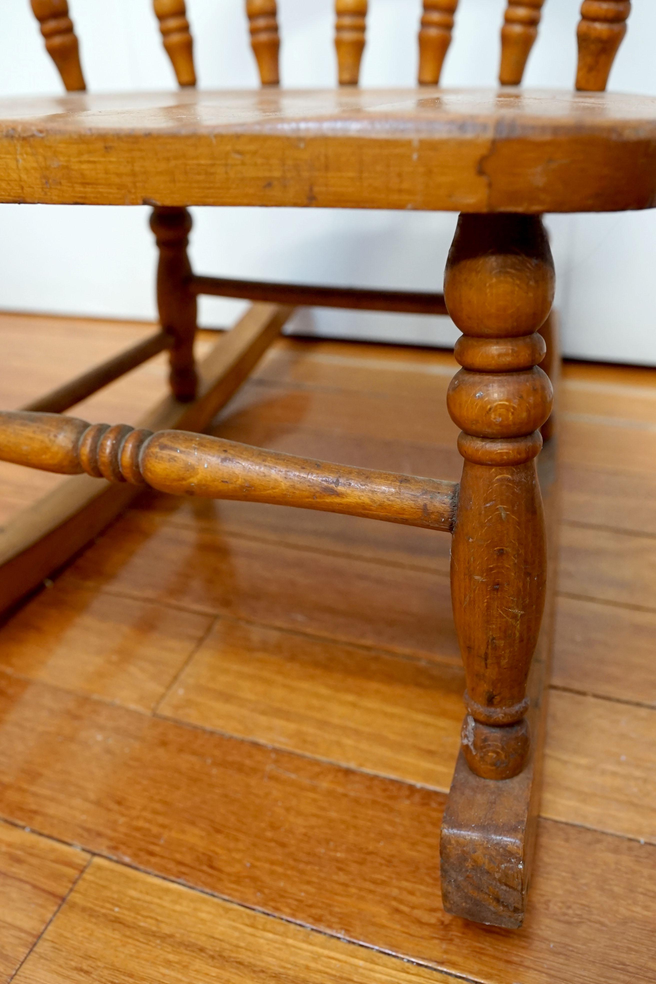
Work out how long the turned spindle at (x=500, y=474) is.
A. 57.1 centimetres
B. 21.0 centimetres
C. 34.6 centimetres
B.
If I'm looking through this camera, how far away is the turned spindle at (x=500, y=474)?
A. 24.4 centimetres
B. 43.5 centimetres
B.
